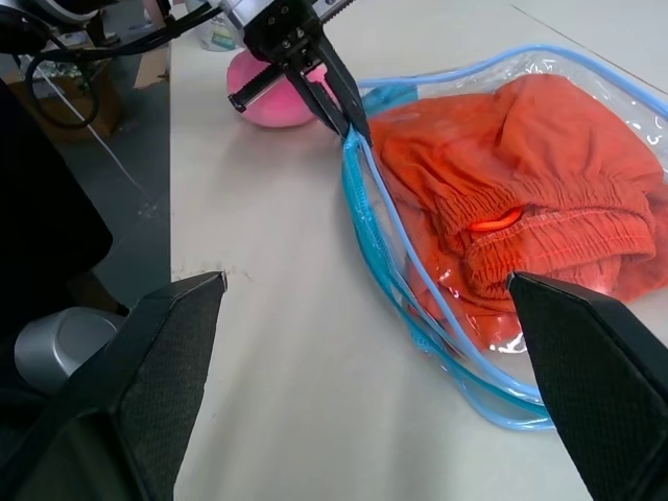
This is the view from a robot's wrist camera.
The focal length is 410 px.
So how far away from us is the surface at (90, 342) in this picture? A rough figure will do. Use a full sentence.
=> The surface at (90, 342) has a depth from the camera of 39 centimetres.
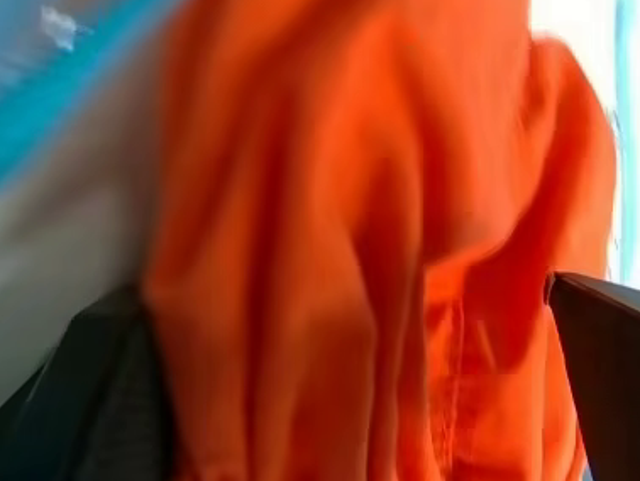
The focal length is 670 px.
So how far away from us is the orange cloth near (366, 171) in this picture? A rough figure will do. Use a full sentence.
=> The orange cloth near (366, 171) has a depth from the camera of 9 centimetres.
